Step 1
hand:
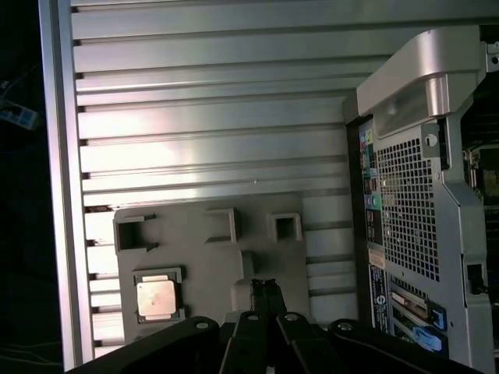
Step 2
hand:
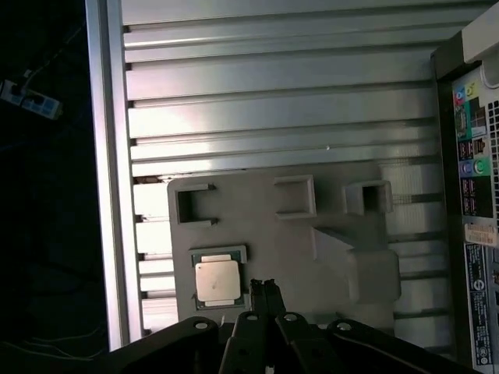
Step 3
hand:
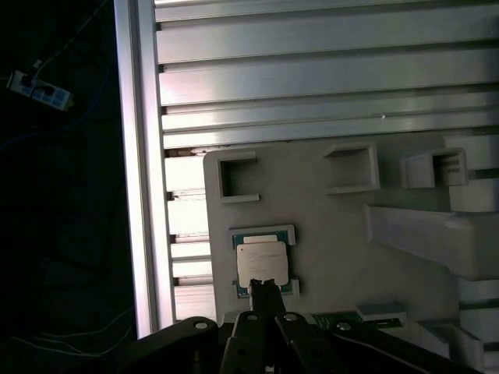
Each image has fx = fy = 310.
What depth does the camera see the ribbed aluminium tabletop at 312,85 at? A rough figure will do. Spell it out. Twenty-eight centimetres.
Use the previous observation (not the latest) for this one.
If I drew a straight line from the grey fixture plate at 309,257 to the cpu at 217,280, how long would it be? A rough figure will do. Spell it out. Ten centimetres.
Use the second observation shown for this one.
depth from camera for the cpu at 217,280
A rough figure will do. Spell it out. Thirty centimetres.
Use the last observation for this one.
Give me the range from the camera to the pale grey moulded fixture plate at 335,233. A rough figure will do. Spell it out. Twenty-eight centimetres.
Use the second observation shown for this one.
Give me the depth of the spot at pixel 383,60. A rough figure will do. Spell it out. Thirty-two centimetres.
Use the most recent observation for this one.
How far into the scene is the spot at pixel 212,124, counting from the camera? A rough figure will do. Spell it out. Twenty-nine centimetres.
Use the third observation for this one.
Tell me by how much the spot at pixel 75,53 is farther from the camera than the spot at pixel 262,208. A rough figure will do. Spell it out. Eighty-six centimetres.
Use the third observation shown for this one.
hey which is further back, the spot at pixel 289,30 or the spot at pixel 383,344 The spot at pixel 289,30.
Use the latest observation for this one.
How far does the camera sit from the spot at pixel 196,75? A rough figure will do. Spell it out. Twenty-nine centimetres.
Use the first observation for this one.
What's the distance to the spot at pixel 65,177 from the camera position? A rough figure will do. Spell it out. Thirty-six centimetres.
